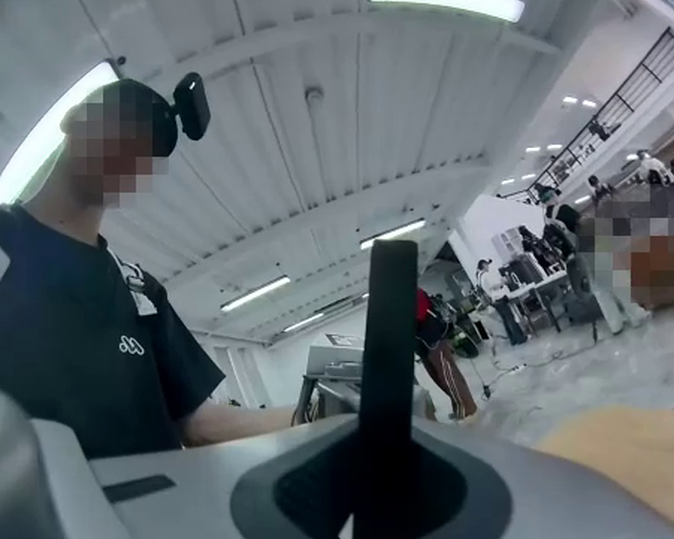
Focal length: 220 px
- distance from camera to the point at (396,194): 298.2 cm
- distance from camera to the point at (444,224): 431.5 cm
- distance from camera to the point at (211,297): 341.7 cm
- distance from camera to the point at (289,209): 261.7 cm
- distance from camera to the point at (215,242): 254.8 cm
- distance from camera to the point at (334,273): 431.0 cm
